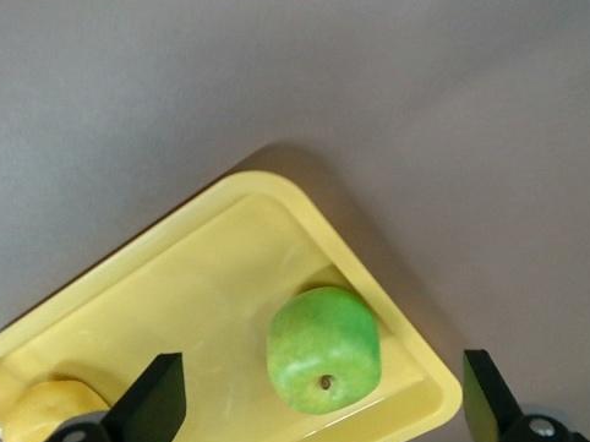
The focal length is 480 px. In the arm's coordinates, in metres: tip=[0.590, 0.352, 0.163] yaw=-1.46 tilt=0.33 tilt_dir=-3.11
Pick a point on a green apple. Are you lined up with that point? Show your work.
Green apple: at (323, 342)
Going straight down, the gripper lands at: (342, 170)
Error right in the image ~ -0.012 m
Error up in the image ~ -0.095 m
Image right, in the arm's axes = (cos(yaw), sin(yaw)) = (cos(-1.46), sin(-1.46)) = (0.111, -0.994)
Image up, in the arm's axes = (-sin(yaw), cos(yaw)) = (0.994, 0.111)
Move = error right * image right + error up * image up = -0.012 * (0.111, -0.994) + (-0.095) * (0.994, 0.111) = (-0.096, 0.001) m
Goal = tip + move = (0.590, 0.352) + (-0.096, 0.001) = (0.494, 0.353) m
Distance to move = sqrt((-0.096)**2 + 0.001**2) = 0.096 m
Lined up (within 0.02 m)? 0.096 >= 0.02, so no
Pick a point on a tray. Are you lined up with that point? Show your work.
Tray: at (196, 287)
Going straight down, the gripper lands at: (342, 170)
Error right in the image ~ -0.111 m
Error up in the image ~ -0.091 m
Image right, in the arm's axes = (cos(yaw), sin(yaw)) = (cos(-1.46), sin(-1.46)) = (0.111, -0.994)
Image up, in the arm's axes = (-sin(yaw), cos(yaw)) = (0.994, 0.111)
Move = error right * image right + error up * image up = -0.111 * (0.111, -0.994) + (-0.091) * (0.994, 0.111) = (-0.103, 0.100) m
Goal = tip + move = (0.590, 0.352) + (-0.103, 0.100) = (0.487, 0.452) m
Distance to move = sqrt((-0.103)**2 + 0.100**2) = 0.144 m
Lined up (within 0.02 m)? 0.144 >= 0.02, so no
